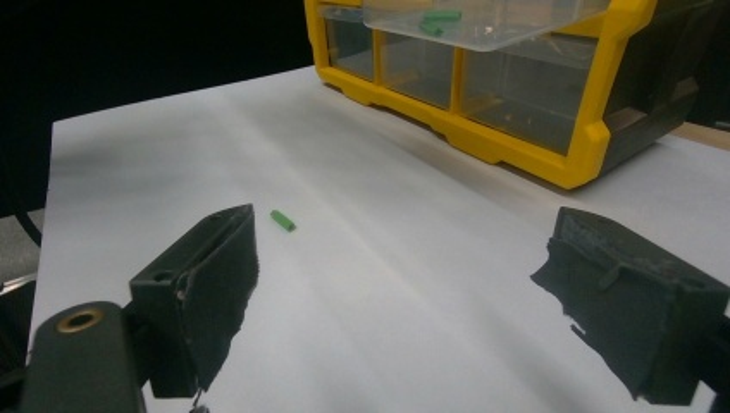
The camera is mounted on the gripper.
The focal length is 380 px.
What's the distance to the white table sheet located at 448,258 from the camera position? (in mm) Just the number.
232
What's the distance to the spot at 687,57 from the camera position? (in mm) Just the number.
268
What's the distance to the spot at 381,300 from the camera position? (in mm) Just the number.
209
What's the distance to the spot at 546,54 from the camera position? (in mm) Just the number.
247
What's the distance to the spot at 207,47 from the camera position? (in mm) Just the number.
818
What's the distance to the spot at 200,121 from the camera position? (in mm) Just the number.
456
